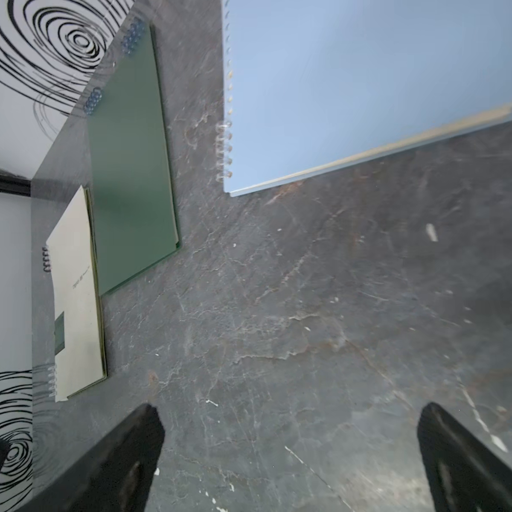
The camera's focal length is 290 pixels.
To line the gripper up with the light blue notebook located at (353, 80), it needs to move 3.7 cm to the right.
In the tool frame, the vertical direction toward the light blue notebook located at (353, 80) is up.
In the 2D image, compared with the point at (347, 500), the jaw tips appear higher.
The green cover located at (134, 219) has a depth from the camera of 33.4 cm.
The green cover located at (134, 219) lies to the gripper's left.
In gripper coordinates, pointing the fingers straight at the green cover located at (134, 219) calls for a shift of 18.3 cm to the left and 2.6 cm down.
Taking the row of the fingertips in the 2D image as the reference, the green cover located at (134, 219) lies above it.
